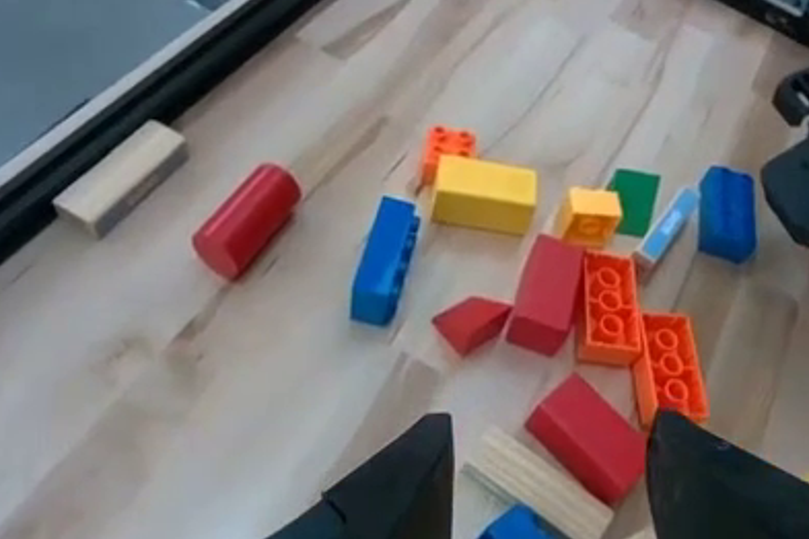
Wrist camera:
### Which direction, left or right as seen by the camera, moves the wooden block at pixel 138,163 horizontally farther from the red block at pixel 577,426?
left

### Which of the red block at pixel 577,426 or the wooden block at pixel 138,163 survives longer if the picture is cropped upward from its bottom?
the wooden block

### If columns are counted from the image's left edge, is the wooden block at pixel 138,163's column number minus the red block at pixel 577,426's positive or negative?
negative

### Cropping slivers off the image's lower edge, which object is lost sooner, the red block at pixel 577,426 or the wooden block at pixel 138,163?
the red block

